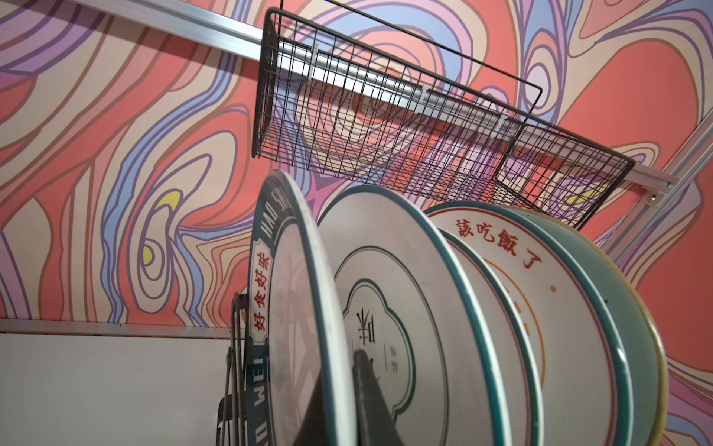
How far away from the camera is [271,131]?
363 millimetres

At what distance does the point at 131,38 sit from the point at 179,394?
1.477 ft

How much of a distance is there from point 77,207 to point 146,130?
157mm

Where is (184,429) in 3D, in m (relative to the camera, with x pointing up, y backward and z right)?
(-0.264, -0.340, -0.214)

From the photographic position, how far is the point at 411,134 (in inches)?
15.96

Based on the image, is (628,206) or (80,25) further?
(628,206)

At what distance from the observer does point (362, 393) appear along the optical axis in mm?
70

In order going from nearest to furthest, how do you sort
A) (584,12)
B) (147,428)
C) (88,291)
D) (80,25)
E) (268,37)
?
1. (268,37)
2. (80,25)
3. (147,428)
4. (584,12)
5. (88,291)

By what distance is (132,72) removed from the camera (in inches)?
12.10

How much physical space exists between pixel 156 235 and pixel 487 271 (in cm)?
46.1

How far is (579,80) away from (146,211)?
71.8cm

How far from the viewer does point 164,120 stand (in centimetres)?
33.6

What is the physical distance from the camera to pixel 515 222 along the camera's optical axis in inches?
6.56

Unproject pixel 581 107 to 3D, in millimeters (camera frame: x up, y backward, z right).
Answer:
(186, -430, 414)

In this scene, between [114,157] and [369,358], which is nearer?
[369,358]

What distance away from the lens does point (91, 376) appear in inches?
14.27

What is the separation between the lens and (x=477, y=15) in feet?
1.14

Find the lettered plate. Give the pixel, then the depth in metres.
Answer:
[270,239], 0.171 metres
